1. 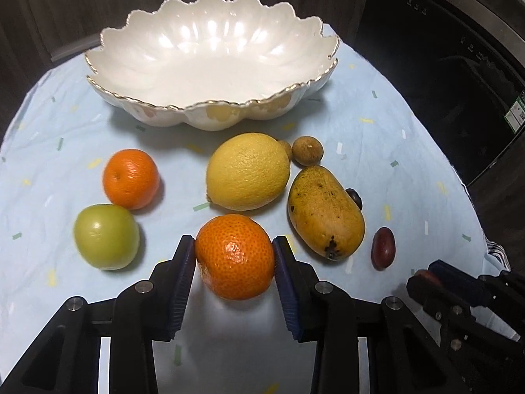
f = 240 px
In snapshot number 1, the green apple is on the left.
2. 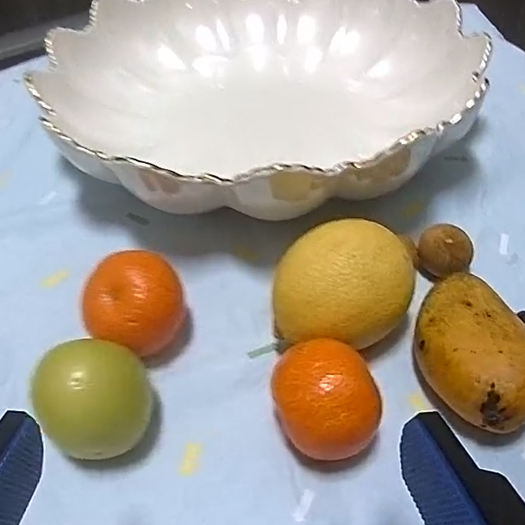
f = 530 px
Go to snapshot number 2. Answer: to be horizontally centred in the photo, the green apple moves right.
